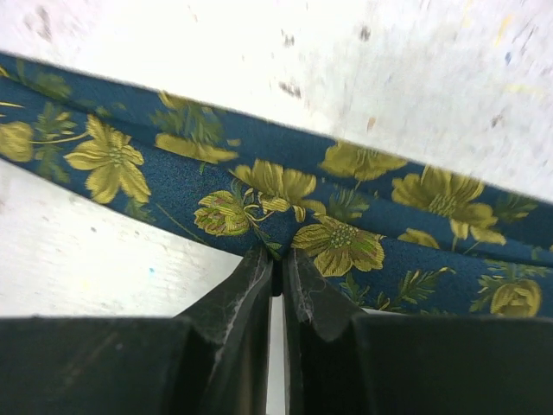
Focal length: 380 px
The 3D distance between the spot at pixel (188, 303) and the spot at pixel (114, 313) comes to 37 millimetres.
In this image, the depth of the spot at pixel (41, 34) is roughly 178 millimetres.
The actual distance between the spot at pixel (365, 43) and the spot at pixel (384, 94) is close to 26 millimetres.
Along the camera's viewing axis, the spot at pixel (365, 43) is 179 millimetres out.
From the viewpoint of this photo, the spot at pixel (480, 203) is 177 millimetres away.
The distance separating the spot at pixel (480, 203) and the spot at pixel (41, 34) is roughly 224 millimetres.
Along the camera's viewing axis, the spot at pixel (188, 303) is 185 millimetres out.
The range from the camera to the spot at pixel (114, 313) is 186 millimetres.
